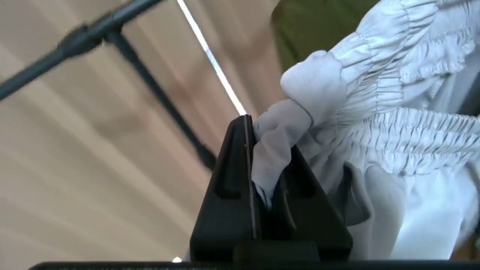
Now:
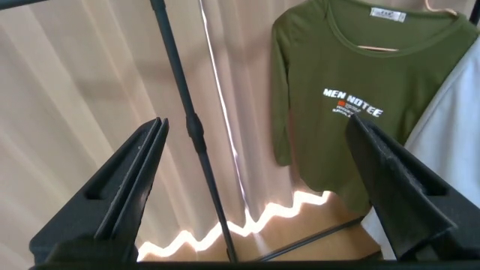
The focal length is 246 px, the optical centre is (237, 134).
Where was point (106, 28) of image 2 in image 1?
[105, 70]
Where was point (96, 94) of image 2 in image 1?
[118, 129]
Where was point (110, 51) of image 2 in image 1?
[116, 89]
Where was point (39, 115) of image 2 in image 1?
[77, 159]
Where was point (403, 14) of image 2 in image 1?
out of view
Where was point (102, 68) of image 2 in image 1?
[115, 106]
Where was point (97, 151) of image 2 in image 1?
[136, 178]
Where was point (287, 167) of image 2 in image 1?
hidden
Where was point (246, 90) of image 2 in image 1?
[261, 89]
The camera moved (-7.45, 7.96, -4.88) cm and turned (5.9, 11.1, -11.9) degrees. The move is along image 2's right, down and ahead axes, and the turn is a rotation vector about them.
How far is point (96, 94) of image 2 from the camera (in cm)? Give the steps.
Same point in image 1: (118, 129)
Lens distortion: small
With the camera's turn undone = (118, 129) rotated by (-5.9, -11.1, 11.9) degrees = (54, 122)
Parallax in x = 54 - 96 = -42 px
Pixels from centre = 54 - 237 = -183 px
Depth = (focal length · move right - pixels from centre · move ahead) / parallax = (246 · (-7.45) - (-183) · (-4.88)) / (-42) = (-1832.7 - 893.04) / (-42) = -2725.74 / (-42) = 64.9 cm
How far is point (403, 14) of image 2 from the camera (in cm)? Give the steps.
Same point in image 1: out of view, so can't triangulate
Depth ≈ 42.9 cm
